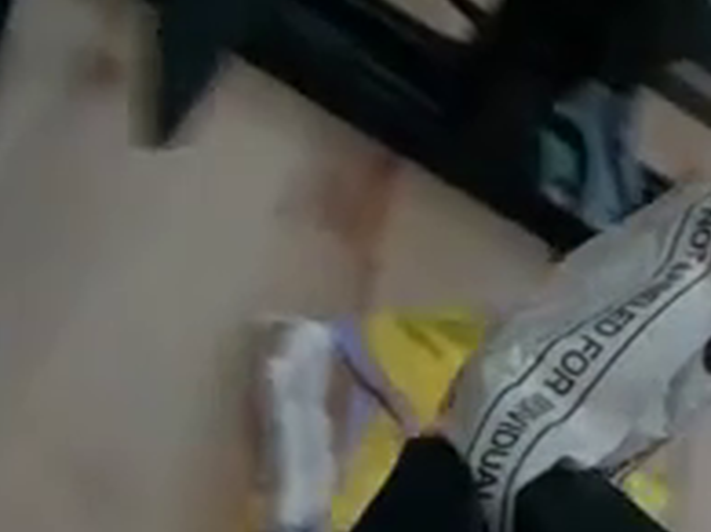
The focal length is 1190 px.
Ranking point (413, 337) and point (537, 388) by depth, the farther comes out as point (413, 337).
The range from the camera to point (585, 169) is 540 millimetres.
The camera's distance to point (566, 307) comes out to 109 millimetres.
